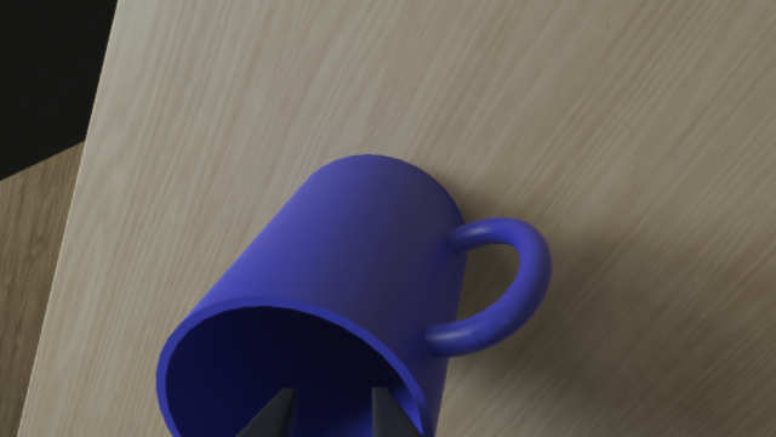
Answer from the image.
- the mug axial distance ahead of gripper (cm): 1.6
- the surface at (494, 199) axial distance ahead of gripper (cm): 10.0
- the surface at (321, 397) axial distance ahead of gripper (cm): 5.9
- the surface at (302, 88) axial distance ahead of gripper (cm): 11.3
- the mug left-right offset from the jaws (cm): right by 0.7
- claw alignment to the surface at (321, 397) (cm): left by 1.0 and down by 4.3
